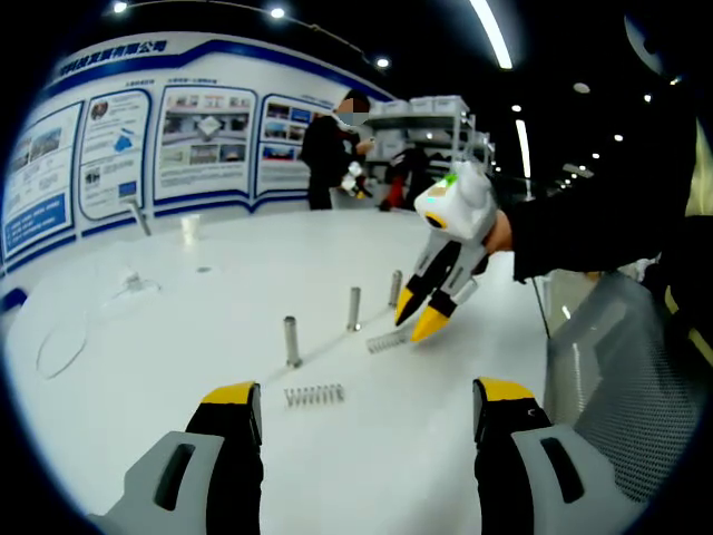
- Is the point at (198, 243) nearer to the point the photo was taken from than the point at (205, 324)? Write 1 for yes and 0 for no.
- 0
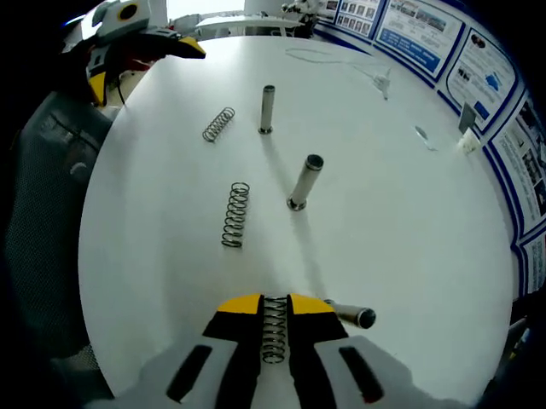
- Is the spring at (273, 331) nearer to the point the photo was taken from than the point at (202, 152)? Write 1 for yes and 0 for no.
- 1
